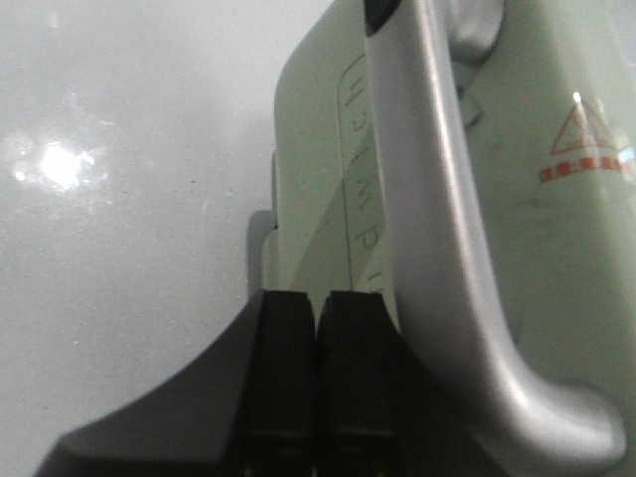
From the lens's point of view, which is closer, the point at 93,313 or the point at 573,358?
the point at 573,358

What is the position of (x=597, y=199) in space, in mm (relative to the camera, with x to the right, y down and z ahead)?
(63, -4, 112)

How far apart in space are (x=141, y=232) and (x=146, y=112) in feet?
0.29

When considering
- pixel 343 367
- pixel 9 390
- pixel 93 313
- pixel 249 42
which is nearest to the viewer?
pixel 343 367

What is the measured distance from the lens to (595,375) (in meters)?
0.11

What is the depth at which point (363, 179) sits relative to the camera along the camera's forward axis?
0.550 ft

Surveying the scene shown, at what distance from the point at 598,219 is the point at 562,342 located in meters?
0.03

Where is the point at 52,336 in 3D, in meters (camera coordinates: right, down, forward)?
(-0.147, 0.065, 0.274)

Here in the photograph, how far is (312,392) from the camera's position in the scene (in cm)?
8.2

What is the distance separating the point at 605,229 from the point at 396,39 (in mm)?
64

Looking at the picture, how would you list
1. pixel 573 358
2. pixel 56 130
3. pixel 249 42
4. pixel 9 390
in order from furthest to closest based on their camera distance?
pixel 249 42, pixel 56 130, pixel 9 390, pixel 573 358

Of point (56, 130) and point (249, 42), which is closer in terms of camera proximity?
point (56, 130)

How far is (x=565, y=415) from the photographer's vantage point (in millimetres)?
90

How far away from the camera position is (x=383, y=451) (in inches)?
2.80

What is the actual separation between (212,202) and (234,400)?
0.28 metres

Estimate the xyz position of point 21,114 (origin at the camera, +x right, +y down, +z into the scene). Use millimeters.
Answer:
(-186, -65, 310)

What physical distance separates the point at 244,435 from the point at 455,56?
0.374 ft

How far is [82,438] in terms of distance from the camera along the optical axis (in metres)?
0.06

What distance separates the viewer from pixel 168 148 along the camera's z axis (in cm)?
34.3

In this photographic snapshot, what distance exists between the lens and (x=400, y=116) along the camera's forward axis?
0.11m

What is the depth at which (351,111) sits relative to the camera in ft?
0.59

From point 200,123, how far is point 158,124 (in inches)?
1.17
